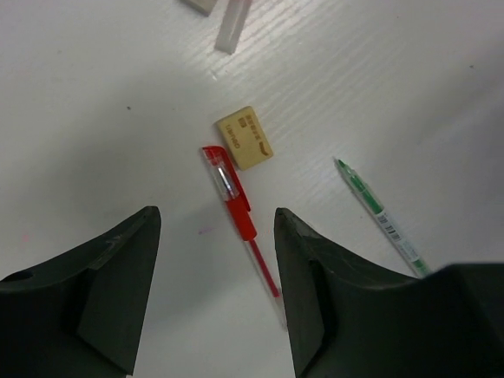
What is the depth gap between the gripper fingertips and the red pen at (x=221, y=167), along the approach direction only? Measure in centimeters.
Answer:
5.3
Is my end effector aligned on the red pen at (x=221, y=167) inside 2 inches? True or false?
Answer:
True.
